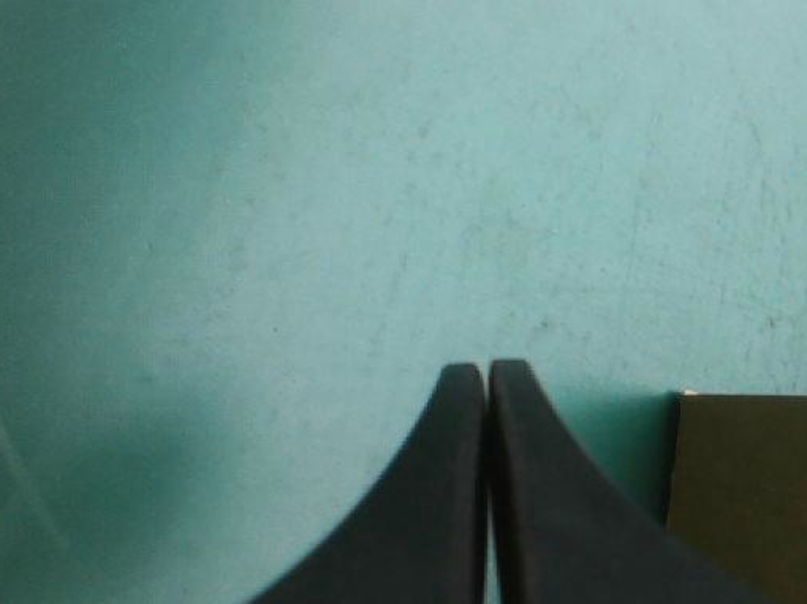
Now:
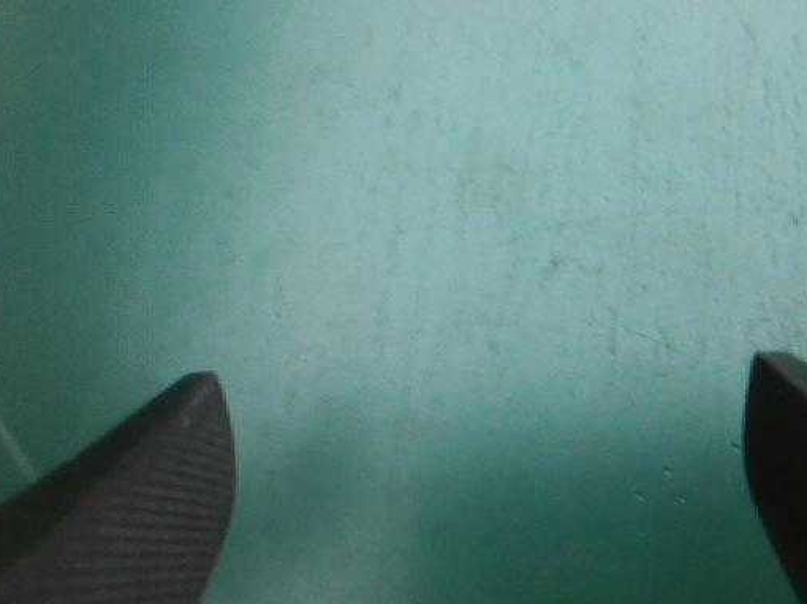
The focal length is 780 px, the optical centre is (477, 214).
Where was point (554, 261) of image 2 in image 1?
[545, 322]
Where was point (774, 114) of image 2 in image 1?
[767, 216]
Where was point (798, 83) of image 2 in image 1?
[792, 190]
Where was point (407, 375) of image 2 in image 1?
[388, 412]
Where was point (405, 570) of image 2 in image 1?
out of view
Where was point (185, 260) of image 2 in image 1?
[194, 260]
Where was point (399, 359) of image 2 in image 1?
[383, 395]
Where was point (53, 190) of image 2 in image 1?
[76, 167]
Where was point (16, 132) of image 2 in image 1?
[51, 102]
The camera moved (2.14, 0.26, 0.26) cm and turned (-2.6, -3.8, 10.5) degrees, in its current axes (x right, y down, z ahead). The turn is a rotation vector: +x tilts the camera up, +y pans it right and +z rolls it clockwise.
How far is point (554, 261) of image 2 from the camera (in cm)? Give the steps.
Match in image 1: (545, 322)
Lens distortion: small
With the camera's turn undone = (545, 322) rotated by (2.6, 3.8, -10.5) degrees = (612, 268)
Disparity in x = 612 - 554 = 58 px
Pixels from centre = 612 - 477 = 135 px
Depth = (focal length * move right - pixels from centre * move ahead) / disparity = (780 * 2.14 - 135 * 0.26) / 58 = (1669.2 - 35.1) / 58 = 1634.1 / 58 = 28.2 cm
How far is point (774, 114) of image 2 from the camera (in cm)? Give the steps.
Match in image 1: (767, 216)
Lens distortion: small
With the camera's turn undone = (767, 216) rotated by (2.6, 3.8, -10.5) degrees = (820, 121)
Disparity in x = 820 - 774 = 46 px
Pixels from centre = 820 - 477 = 343 px
Depth = (focal length * move right - pixels from centre * move ahead) / disparity = (780 * 2.14 - 343 * 0.26) / 46 = (1669.2 - 89.18) / 46 = 1580.02 / 46 = 34.3 cm
